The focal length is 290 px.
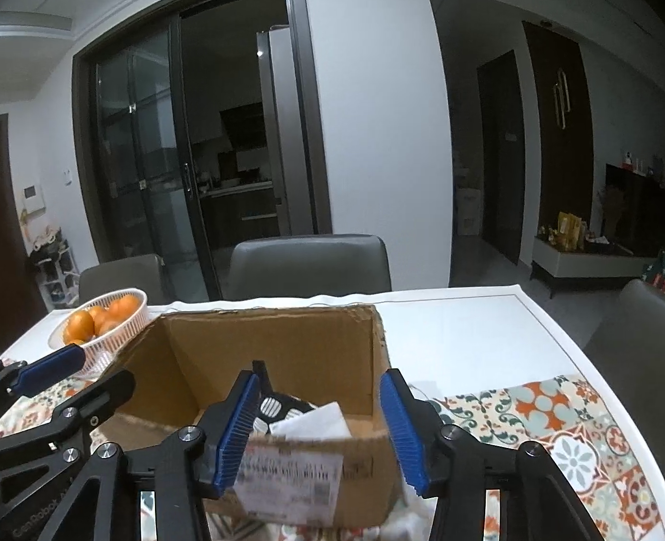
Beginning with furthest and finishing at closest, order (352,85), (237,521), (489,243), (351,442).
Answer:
(489,243)
(352,85)
(237,521)
(351,442)

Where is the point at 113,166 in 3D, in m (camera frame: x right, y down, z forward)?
(-1.358, -0.701, 1.390)

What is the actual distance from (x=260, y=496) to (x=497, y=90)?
3.38 m

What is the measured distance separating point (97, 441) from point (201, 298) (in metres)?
1.56

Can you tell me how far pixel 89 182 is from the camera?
53.19 inches

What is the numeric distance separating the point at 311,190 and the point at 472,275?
1664 mm

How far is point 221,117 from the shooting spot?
9.937 feet

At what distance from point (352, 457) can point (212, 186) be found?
3.82m

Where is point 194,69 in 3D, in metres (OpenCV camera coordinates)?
(-1.644, -2.552, 2.722)

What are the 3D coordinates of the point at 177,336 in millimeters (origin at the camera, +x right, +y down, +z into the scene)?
(-168, 69, 280)

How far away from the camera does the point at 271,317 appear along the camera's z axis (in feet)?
0.87

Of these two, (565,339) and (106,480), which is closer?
(106,480)

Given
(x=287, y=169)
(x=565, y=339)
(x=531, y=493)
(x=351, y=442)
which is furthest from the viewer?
(x=287, y=169)

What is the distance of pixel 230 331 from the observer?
272 millimetres

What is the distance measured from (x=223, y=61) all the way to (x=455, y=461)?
12.876 feet

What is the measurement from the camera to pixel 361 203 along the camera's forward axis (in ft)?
4.37

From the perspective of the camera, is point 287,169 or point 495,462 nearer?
point 495,462

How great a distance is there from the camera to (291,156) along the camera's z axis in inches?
55.77

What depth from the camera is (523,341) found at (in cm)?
39.9

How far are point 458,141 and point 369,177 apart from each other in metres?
2.38

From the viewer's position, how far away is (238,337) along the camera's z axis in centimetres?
27.4

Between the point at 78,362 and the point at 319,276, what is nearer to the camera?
the point at 78,362

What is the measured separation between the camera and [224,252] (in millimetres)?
3194
